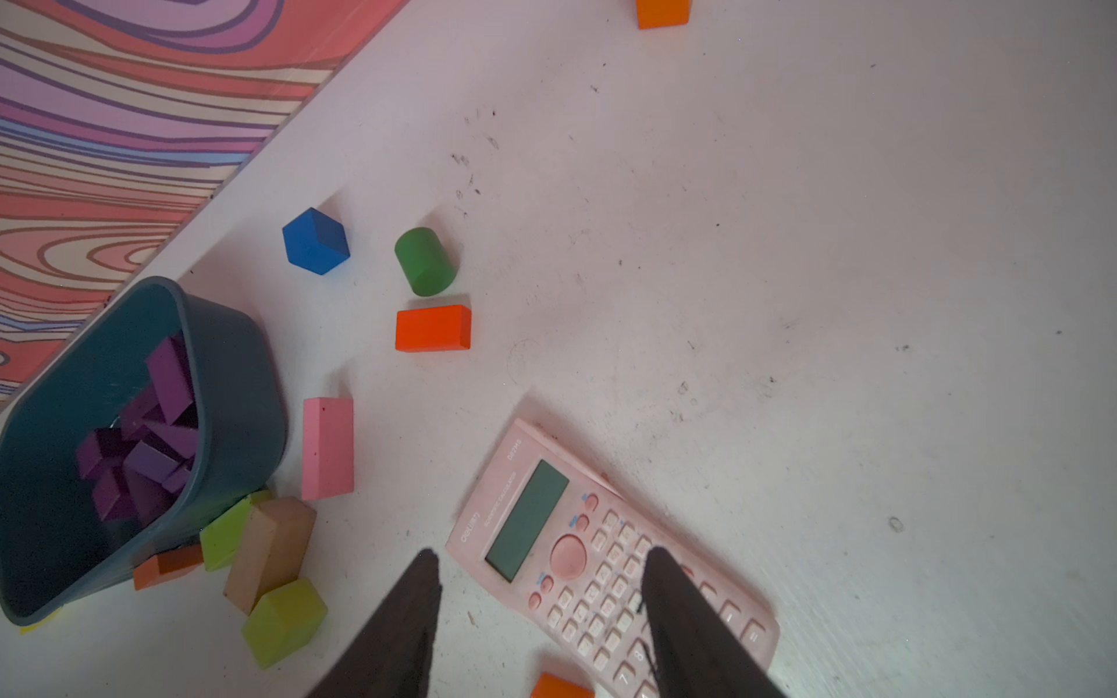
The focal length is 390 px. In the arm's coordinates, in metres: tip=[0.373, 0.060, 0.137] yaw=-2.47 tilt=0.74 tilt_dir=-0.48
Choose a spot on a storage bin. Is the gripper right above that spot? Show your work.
Storage bin: pixel (237, 394)
Where the gripper would land: (618, 501)
Offset right in the image ≈ -0.256 m
Offset up in the image ≈ 0.054 m
Image right, in the arm's axes = (cos(yaw), sin(yaw)) = (cos(-2.47), sin(-2.47)) = (-0.783, -0.622)
Image up, in the arm's axes = (-sin(yaw), cos(yaw)) = (0.622, -0.783)
Move = offset right × image right + offset up × image up = -0.256 × (-0.783, -0.622) + 0.054 × (0.622, -0.783) = (0.234, 0.117) m
New position = tip + move = (0.373, 0.060) + (0.234, 0.117) = (0.607, 0.177) m
Length of the move = √(0.234² + 0.117²) = 0.262 m
Lined up (within 0.02 m)? 0.262 ≥ 0.02, so no
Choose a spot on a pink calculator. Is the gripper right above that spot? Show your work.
Pink calculator: pixel (609, 545)
Where the gripper would land: (618, 501)
Offset right in the image ≈ -0.006 m
Offset up in the image ≈ -0.021 m
Image right, in the arm's axes = (cos(yaw), sin(yaw)) = (cos(-2.47), sin(-2.47)) = (-0.783, -0.622)
Image up, in the arm's axes = (-sin(yaw), cos(yaw)) = (0.622, -0.783)
Move = offset right × image right + offset up × image up = -0.006 × (-0.783, -0.622) + (-0.021) × (0.622, -0.783) = (-0.008, 0.020) m
New position = tip + move = (0.373, 0.060) + (-0.008, 0.020) = (0.365, 0.080) m
Length of the move = √((-0.008)² + 0.020²) = 0.022 m
Lined up (within 0.02 m)? 0.022 ≥ 0.02, so no
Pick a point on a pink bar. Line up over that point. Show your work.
Pink bar: pixel (327, 446)
Where the gripper would land: (618, 501)
Offset right in the image ≈ -0.189 m
Offset up in the image ≈ 0.023 m
Image right, in the arm's axes = (cos(yaw), sin(yaw)) = (cos(-2.47), sin(-2.47)) = (-0.783, -0.622)
Image up, in the arm's axes = (-sin(yaw), cos(yaw)) = (0.622, -0.783)
Move = offset right × image right + offset up × image up = -0.189 × (-0.783, -0.622) + 0.023 × (0.622, -0.783) = (0.162, 0.100) m
New position = tip + move = (0.373, 0.060) + (0.162, 0.100) = (0.535, 0.160) m
Length of the move = √(0.162² + 0.100²) = 0.190 m
Lined up before the move (within 0.02 m)? 0.190 ≥ 0.02, so no
